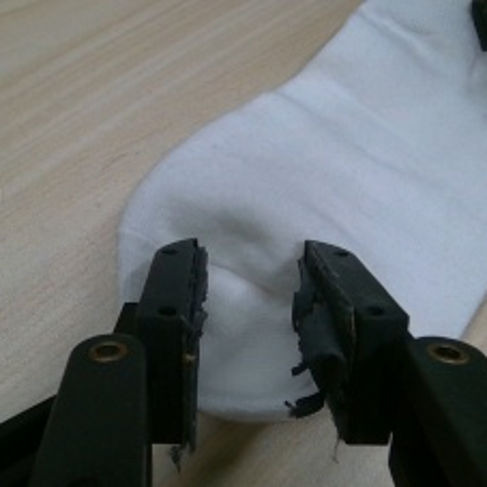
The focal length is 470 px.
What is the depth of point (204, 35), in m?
0.166
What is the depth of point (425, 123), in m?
0.151
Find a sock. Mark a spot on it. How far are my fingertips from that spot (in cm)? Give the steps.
Where the fingertips would meet: pixel (252, 288), depth ≈ 11.4 cm
Sock: pixel (380, 161), depth ≈ 13.6 cm
Ahead = object depth - fingertip depth = 13.6 - 11.4 = 2.2 cm
Right of the fingertips ≈ 4.0 cm
Down from the fingertips ≈ -3.6 cm
Straight-line distance = √(ahead² + right² + down²) = √(2.2² + 4.0² + (-3.6)²) = 5.8 cm
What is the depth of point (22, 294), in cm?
11.4
